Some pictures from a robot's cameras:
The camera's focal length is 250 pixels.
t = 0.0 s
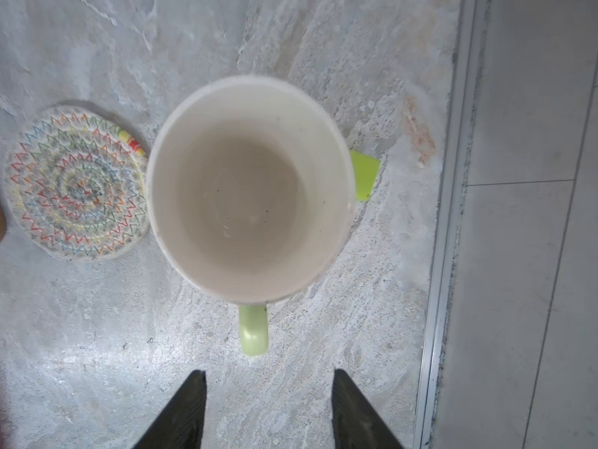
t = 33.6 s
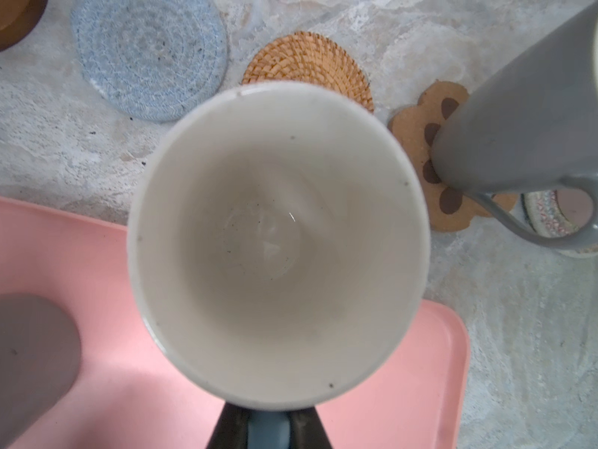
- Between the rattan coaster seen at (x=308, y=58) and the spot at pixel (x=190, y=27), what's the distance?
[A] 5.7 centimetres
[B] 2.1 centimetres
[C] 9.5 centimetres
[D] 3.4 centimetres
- C
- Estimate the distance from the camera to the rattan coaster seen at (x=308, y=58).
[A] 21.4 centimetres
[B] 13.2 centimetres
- A
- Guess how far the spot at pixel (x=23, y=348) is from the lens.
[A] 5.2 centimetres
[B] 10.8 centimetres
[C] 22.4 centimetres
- B
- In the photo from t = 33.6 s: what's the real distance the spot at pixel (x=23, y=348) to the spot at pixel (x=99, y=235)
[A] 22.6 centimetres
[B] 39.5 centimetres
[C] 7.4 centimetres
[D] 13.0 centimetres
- C
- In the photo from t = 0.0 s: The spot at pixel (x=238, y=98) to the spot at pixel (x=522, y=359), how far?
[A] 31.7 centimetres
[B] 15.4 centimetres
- A
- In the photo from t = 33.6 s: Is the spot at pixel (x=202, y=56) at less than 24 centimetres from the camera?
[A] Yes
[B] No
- A
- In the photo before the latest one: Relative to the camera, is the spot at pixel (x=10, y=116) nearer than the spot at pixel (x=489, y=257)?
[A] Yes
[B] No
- A
